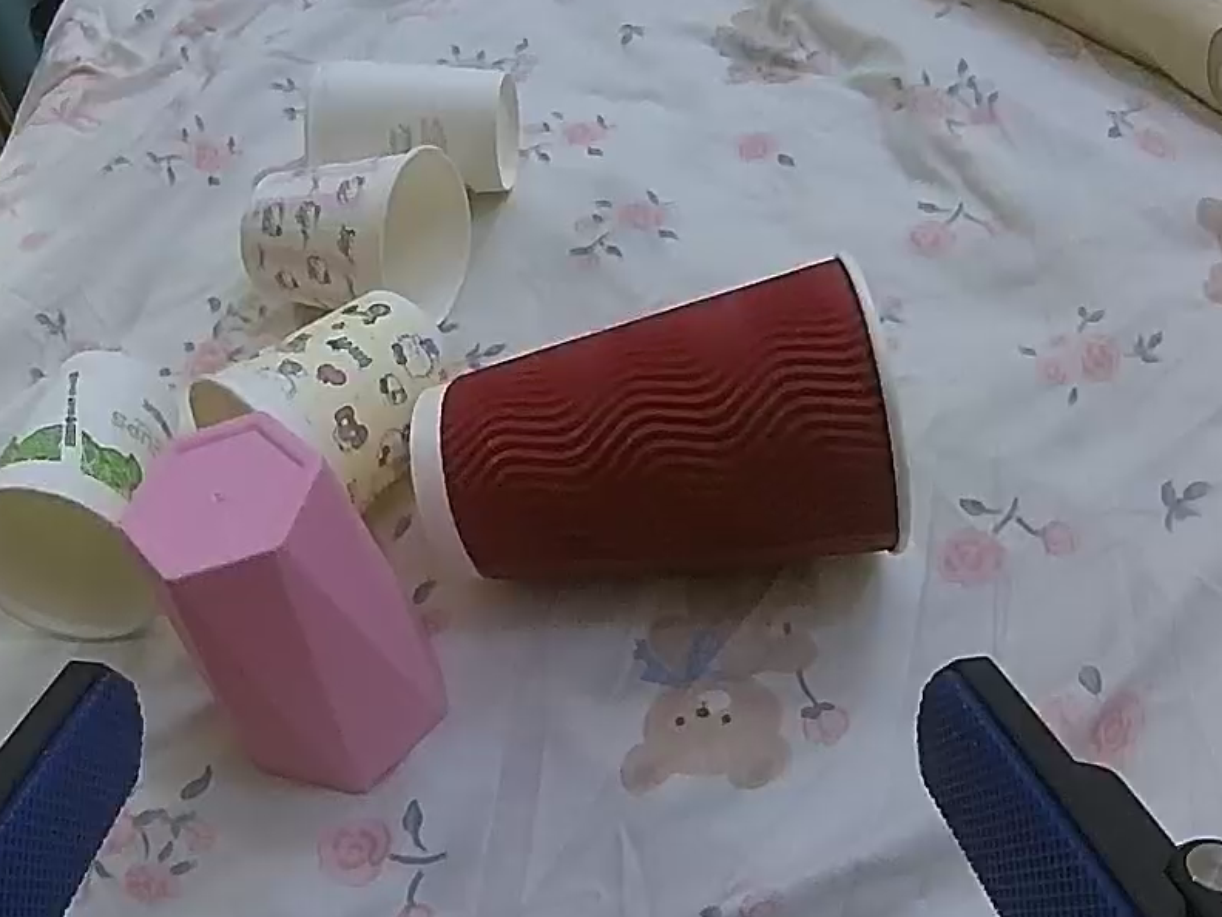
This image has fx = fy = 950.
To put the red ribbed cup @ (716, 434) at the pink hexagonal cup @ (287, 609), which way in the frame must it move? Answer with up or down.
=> down
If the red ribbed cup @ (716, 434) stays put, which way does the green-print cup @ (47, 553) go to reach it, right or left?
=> right
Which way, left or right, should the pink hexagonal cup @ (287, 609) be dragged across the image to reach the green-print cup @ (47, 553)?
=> left
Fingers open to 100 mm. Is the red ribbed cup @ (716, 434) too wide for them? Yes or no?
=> no
